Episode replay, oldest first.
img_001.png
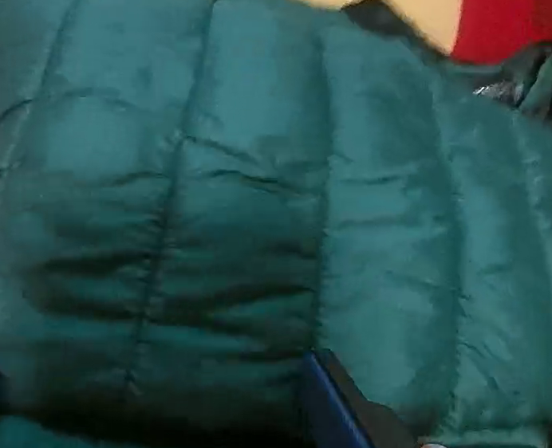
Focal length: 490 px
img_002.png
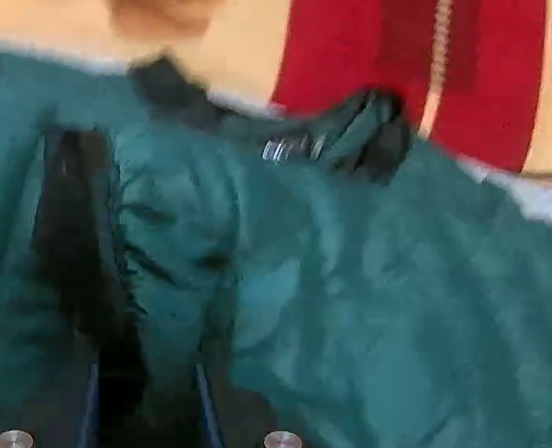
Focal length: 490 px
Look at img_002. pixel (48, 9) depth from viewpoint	27.3 cm
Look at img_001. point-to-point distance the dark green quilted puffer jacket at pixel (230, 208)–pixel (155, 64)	5.8 cm
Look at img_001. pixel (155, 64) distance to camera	15.5 cm
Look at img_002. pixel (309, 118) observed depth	29.8 cm
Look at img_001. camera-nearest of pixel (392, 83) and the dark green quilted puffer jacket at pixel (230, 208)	the dark green quilted puffer jacket at pixel (230, 208)
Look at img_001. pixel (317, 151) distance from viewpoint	15.7 cm
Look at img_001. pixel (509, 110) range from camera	22.7 cm
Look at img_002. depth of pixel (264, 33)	33.0 cm
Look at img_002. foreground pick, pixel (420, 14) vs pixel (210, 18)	pixel (210, 18)
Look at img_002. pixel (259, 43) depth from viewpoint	33.2 cm
